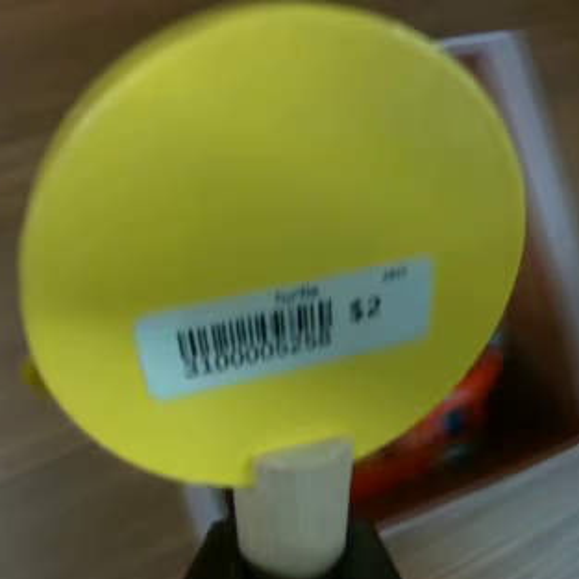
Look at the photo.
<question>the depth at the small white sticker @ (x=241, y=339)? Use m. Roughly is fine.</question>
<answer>0.06</answer>
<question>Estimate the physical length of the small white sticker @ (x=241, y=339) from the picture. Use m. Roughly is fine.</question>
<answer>0.03</answer>
